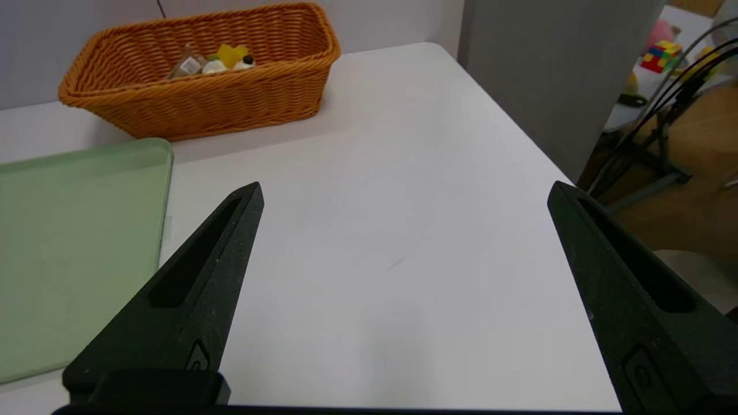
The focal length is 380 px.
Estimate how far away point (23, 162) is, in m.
0.413
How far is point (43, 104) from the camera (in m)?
0.518
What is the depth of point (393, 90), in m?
0.508
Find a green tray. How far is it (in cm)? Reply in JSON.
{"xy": [83, 197], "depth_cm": 38.1}
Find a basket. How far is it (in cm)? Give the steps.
Position in the image: (198, 105)
Opposite edges: (59, 95), (338, 57)
Span in the image = sqrt((338 - 59)**2 + (95 - 57)**2) = 282 px
True span ~ 27.8 cm
Depth = focal length * true span / span in the image = 380 * 27.8 / 282 = 37.5 cm
